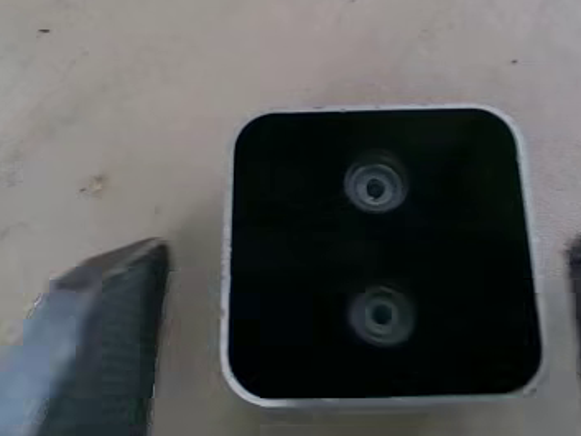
depth check: the surface at (349,160) vs the surface at (23,64), which is farther
Answer in a sentence. Answer: Of the surface at (349,160) and the surface at (23,64), the one farther from the camera is the surface at (23,64).
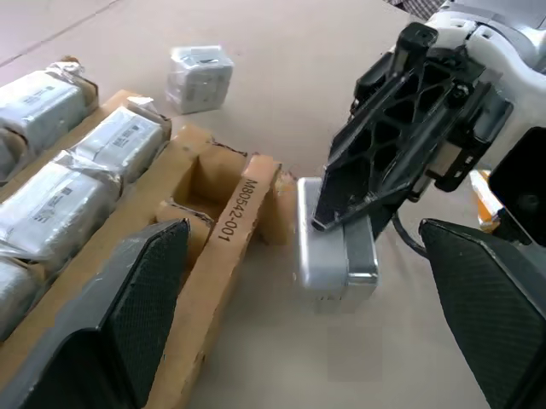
depth check: the surface at (63,141) vs the surface at (481,129), which is farther
Answer in a sentence. Answer: Of the surface at (63,141) and the surface at (481,129), the one farther from the camera is the surface at (63,141).
